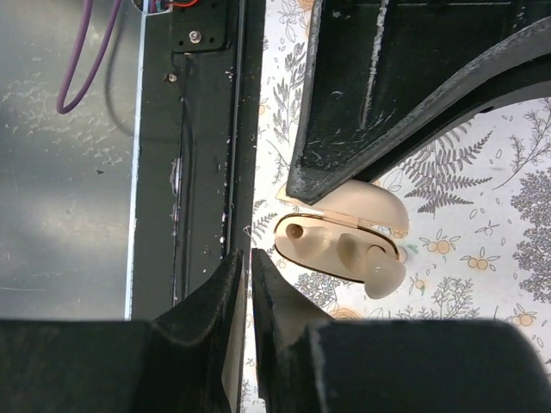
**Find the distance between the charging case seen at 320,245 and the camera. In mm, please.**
158 millimetres, roughly.

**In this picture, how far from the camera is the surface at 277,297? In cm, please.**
Approximately 9.4 centimetres.

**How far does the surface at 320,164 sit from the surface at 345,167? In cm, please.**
Somewhere around 0.9 centimetres.

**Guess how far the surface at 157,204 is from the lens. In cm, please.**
It's roughly 44.8 centimetres from the lens.

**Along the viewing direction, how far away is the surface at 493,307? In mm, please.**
It's 360 millimetres away.

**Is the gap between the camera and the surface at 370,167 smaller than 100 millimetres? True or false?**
False.

